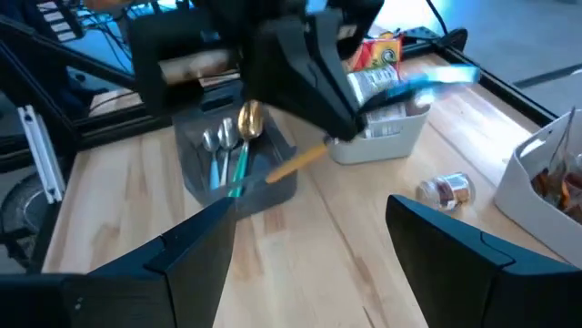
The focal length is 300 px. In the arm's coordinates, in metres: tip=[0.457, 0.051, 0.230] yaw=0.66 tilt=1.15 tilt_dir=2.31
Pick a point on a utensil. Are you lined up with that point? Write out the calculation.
Utensil: pixel (229, 137)
Going straight down, the gripper lands: below the picture
Gap right in the picture ~ -0.143 m
Gap up in the picture ~ 0.298 m
Picture right, in the arm's axes = (cos(yaw), sin(yaw)) = (cos(0.66), sin(0.66)) = (0.790, 0.613)
Picture up, in the arm's axes = (-sin(yaw), cos(yaw)) = (-0.613, 0.790)
Move = gap right * picture right + gap up * picture up = -0.143 * (0.790, 0.613) + 0.298 * (-0.613, 0.790) = (-0.296, 0.148) m
Goal = tip + move = (0.457, 0.051) + (-0.296, 0.148) = (0.161, 0.199) m
Length of the move = sqrt((-0.296)**2 + 0.148**2) = 0.331 m
Lined up (within 0.02 m)? 0.331 >= 0.02, so no
